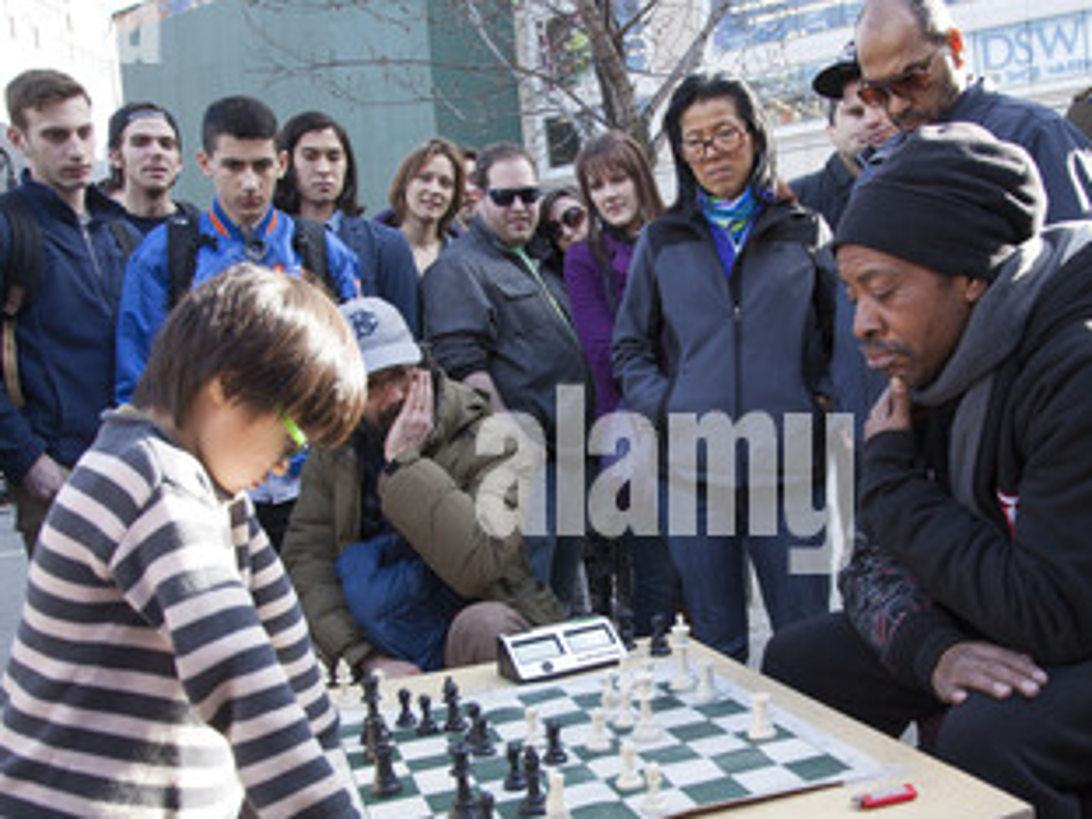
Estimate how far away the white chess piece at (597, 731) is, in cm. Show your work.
Opposite edges: (600, 709), (595, 753)
True span ≈ 7.4 cm
Apparent span = √((600 − 595)² + (753 − 709)²) = 44 px
Focal length ≈ 1150 px
Distance from the camera = focal length × true span ÷ apparent span = 1150 × 7.4 ÷ 44 = 193.4 cm
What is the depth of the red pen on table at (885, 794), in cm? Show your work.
Opposite edges: (852, 801), (917, 790)
True span ≈ 8.9 cm
Apparent span = √((917 − 852)² + (801 − 790)²) = 66 px
Distance from the camera = focal length × true span ÷ apparent span = 1150 × 8.9 ÷ 66 = 155.1 cm
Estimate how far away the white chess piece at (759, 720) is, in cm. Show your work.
Opposite edges: (761, 693), (761, 740)
True span ≈ 7.8 cm
Apparent span = 740 − 693 = 47 px
Distance from the camera = focal length × true span ÷ apparent span = 1150 × 7.8 ÷ 47 = 190.9 cm
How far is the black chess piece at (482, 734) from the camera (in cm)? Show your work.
Opposite edges: (471, 702), (488, 757)
True span ≈ 9.7 cm
Apparent span = √((488 − 471)² + (757 − 702)²) = 58 px
Distance from the camera = focal length × true span ÷ apparent span = 1150 × 9.7 ÷ 58 = 192.3 cm
